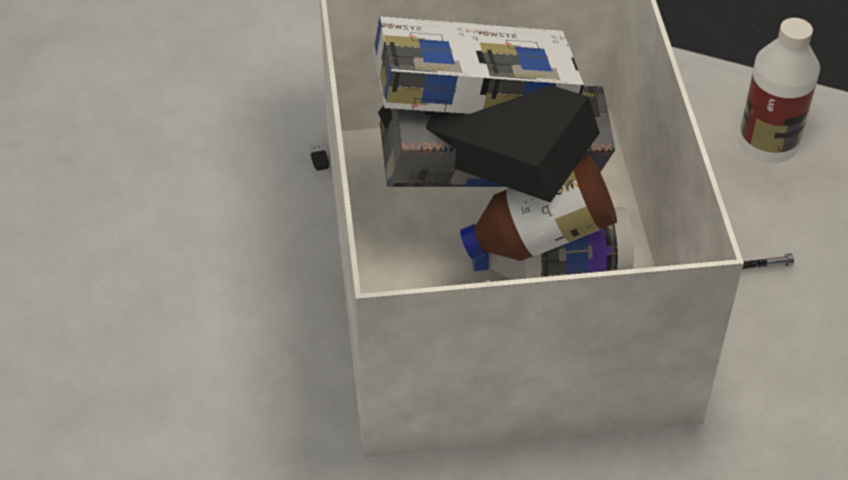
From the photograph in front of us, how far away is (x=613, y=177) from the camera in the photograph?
60.29 inches

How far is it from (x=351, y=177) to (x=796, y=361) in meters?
0.469

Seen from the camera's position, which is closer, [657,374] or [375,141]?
[657,374]

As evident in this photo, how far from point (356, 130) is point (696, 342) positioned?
0.481 meters

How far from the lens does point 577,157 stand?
4.352ft

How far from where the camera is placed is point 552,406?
1292mm

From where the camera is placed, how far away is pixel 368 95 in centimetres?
153.9

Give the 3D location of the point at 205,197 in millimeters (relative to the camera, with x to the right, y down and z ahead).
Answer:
(-217, -42, 1516)

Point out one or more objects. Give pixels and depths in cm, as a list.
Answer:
- bolt [770, 261]: 145.1 cm
- plug [319, 157]: 154.2 cm

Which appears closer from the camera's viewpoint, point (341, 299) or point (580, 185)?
point (580, 185)

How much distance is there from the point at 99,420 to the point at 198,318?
0.137 m

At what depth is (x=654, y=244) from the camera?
1.448 m

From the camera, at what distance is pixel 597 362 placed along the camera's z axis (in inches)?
49.27

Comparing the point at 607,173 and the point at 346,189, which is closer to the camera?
the point at 346,189

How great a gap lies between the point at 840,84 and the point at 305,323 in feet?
5.335

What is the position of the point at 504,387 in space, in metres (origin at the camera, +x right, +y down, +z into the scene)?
(0.067, 0.122, 1.262)

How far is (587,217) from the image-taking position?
1.322 m

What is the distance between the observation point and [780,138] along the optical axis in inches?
59.94
